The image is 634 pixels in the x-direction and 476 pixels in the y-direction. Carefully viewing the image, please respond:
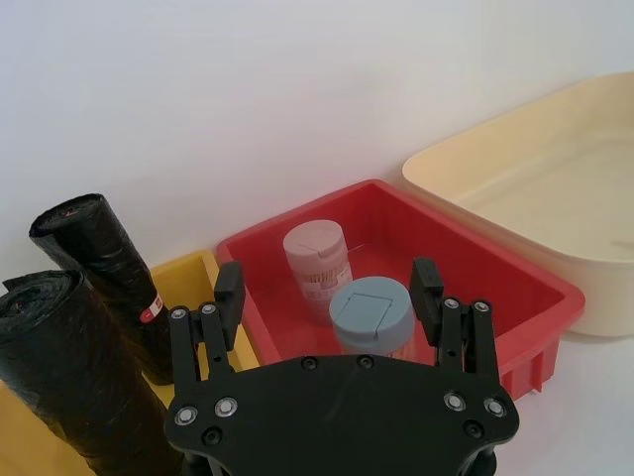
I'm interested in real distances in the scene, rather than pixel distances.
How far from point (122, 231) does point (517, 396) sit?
288 millimetres

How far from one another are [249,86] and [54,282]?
0.23m

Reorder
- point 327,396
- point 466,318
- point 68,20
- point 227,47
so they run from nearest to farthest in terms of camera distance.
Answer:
point 327,396
point 466,318
point 68,20
point 227,47

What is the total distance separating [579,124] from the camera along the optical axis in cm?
52.9

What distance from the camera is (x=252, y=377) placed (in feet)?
0.37

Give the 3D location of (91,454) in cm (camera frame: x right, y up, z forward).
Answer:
(-11.6, -11.1, 19.9)

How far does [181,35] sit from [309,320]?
0.852 feet

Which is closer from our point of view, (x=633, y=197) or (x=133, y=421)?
(x=133, y=421)

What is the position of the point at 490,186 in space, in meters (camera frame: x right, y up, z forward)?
(0.222, 0.066, 0.493)

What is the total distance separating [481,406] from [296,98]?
0.32 meters

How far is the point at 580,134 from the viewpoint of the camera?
21.08 inches

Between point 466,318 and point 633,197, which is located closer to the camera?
point 466,318

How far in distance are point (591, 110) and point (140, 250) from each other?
1.961 ft

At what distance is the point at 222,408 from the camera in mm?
105

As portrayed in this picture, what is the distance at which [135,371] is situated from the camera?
8.21 inches

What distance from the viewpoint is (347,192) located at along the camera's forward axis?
41.1cm

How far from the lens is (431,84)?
42.9 centimetres

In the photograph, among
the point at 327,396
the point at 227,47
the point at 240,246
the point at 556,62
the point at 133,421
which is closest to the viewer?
the point at 327,396

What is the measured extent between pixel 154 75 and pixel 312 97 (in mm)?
140

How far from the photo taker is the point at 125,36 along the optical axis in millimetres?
285

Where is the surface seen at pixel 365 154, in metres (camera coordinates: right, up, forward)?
(0.052, 0.091, 0.417)

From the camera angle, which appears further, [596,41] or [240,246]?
[596,41]

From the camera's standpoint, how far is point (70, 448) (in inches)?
11.86
